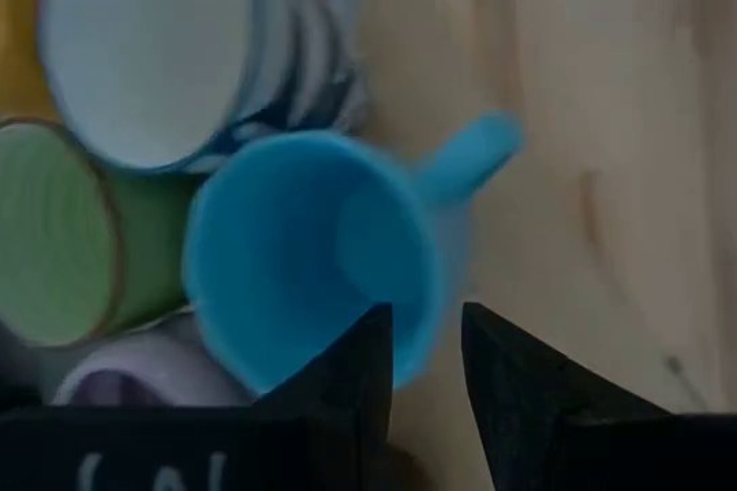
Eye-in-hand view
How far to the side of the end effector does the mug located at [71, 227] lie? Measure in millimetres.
120 to the left

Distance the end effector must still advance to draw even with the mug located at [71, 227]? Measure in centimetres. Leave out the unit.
4.6

